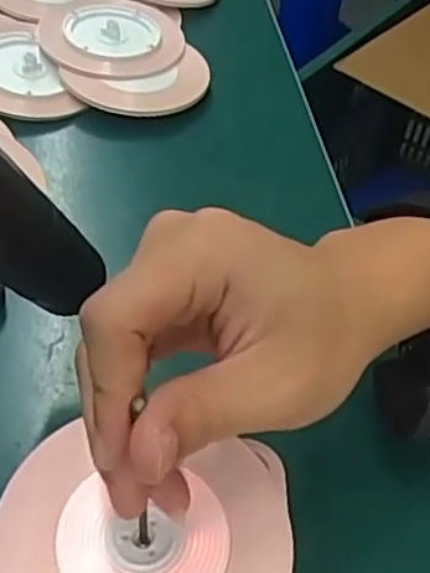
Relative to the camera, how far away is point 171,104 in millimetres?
492

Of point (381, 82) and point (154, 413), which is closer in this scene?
point (154, 413)

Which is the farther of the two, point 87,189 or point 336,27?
point 336,27

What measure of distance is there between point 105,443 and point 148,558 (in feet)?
0.213

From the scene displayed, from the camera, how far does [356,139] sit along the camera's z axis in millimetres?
1378

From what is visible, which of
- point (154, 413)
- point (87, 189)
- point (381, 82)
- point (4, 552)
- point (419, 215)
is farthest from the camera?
point (381, 82)

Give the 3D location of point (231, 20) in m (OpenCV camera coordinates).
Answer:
(0.012, -0.204, 0.575)

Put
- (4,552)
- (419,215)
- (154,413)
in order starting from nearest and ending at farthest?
(154,413), (4,552), (419,215)

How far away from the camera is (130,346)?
218mm

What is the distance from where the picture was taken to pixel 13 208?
274 millimetres

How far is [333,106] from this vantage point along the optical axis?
128.5 cm

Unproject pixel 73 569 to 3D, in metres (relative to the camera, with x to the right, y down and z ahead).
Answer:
(-0.048, 0.096, 0.262)

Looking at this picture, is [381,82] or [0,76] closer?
[0,76]

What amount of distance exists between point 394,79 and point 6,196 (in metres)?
0.914

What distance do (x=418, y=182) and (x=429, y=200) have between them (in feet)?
3.882

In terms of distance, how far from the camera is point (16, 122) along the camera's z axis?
475mm

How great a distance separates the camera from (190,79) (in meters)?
0.511

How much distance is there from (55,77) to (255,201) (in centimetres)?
16.0

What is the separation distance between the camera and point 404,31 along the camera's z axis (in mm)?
1155

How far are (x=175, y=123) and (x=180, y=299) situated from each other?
292mm

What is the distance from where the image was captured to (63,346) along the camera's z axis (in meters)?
0.375

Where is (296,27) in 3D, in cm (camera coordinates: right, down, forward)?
(14.9, -47.3, 137.2)

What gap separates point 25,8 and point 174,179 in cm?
19.1
